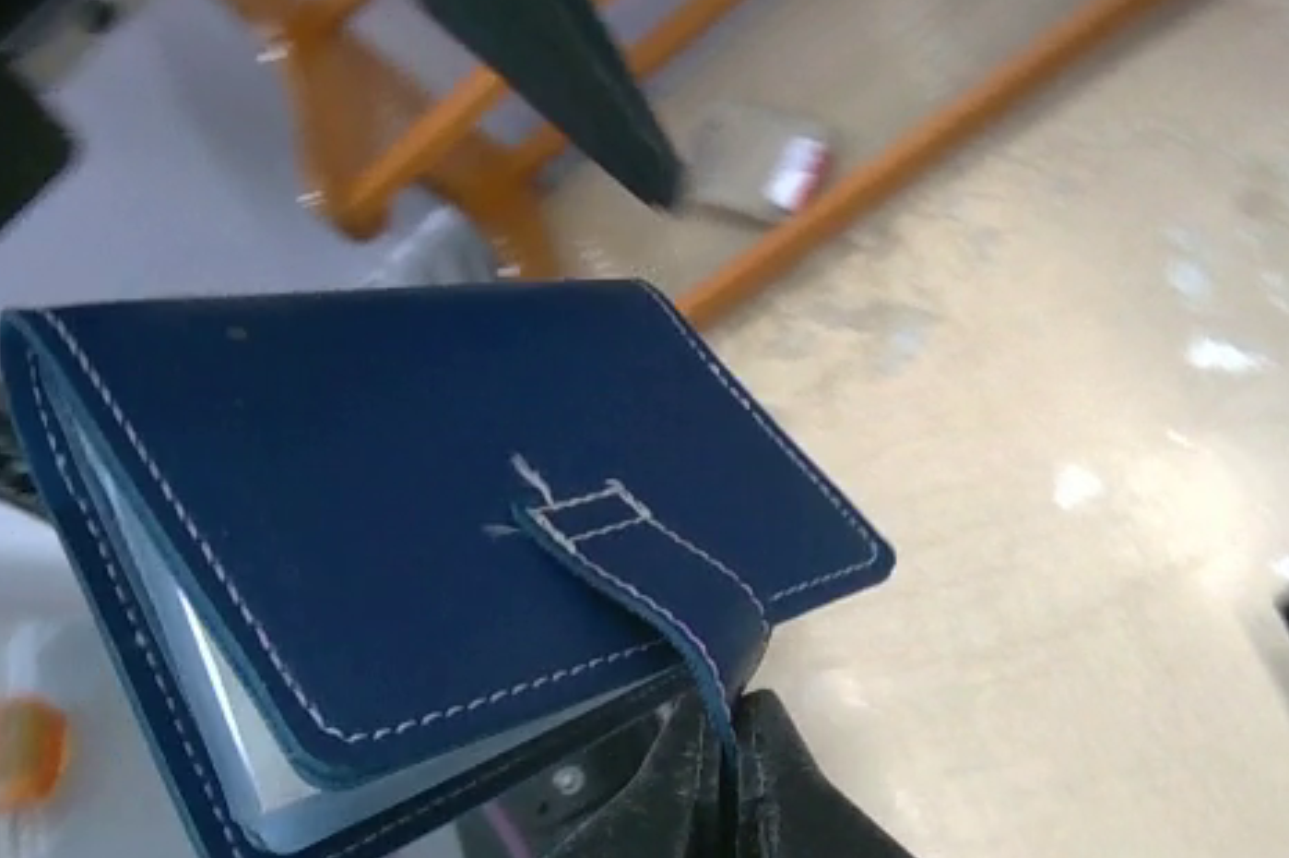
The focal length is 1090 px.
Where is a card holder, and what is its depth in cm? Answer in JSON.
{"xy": [396, 541], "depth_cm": 12.3}
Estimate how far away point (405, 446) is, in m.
0.133
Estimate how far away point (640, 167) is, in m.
0.174
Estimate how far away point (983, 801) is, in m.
0.420
